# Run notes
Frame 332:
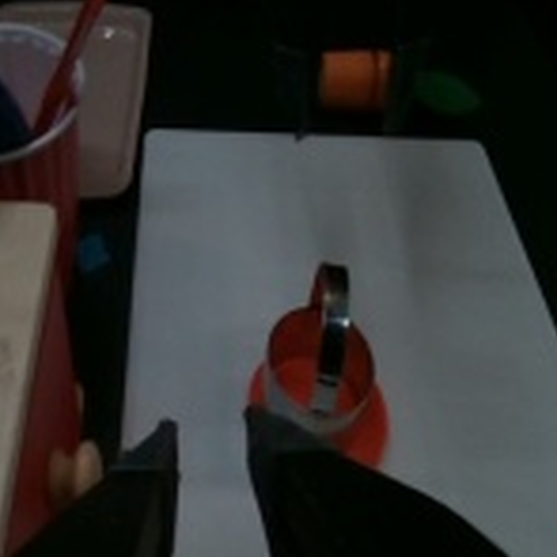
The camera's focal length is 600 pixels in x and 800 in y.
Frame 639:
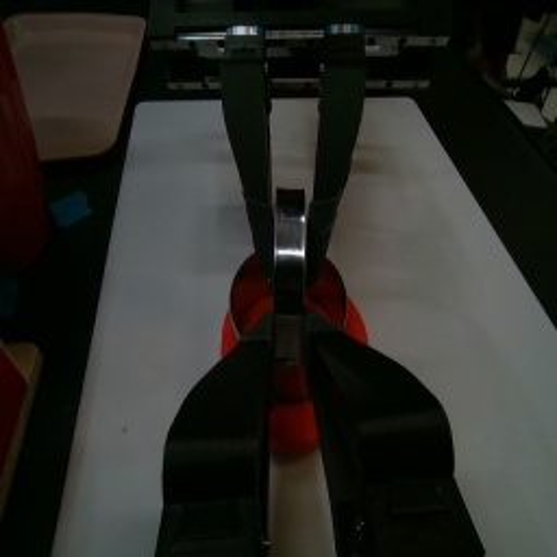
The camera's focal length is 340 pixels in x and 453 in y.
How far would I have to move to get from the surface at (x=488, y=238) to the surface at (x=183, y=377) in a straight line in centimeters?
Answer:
20.5
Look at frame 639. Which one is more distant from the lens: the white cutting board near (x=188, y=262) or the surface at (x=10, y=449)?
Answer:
white cutting board near (x=188, y=262)
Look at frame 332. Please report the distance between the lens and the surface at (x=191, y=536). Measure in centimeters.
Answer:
28.4
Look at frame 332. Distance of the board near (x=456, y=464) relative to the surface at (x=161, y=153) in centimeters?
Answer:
26.2
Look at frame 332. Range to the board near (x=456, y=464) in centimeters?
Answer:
32.7
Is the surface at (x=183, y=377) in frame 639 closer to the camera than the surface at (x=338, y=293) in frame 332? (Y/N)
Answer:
Y
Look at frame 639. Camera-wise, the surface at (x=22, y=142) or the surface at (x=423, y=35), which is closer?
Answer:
surface at (x=423, y=35)
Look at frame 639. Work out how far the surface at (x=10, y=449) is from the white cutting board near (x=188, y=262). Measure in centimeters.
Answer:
10.1
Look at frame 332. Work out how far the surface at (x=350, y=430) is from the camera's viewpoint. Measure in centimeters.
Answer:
29.5
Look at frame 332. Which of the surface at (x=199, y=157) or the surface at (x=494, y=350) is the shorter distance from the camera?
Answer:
surface at (x=494, y=350)
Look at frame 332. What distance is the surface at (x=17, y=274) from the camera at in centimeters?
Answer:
22.4
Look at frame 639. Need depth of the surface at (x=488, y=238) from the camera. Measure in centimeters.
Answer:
22.6
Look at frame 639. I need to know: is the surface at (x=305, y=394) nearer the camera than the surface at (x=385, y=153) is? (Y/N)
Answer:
Y
